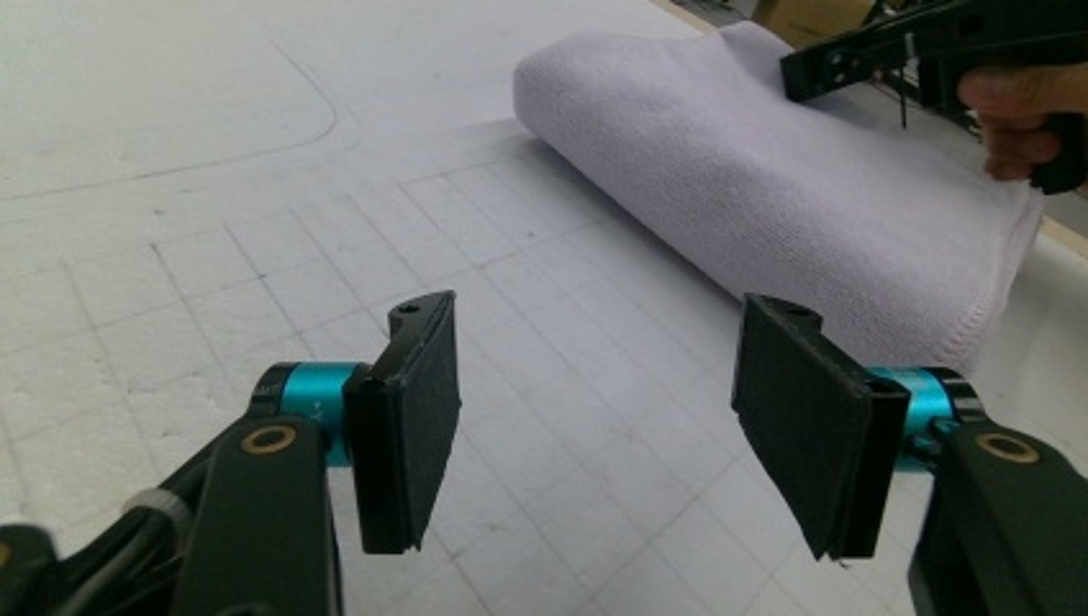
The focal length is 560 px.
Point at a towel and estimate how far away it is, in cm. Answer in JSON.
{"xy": [794, 180], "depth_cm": 19.5}
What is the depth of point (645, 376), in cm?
16.8
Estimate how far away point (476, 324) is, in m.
0.165
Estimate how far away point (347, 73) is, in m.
0.249
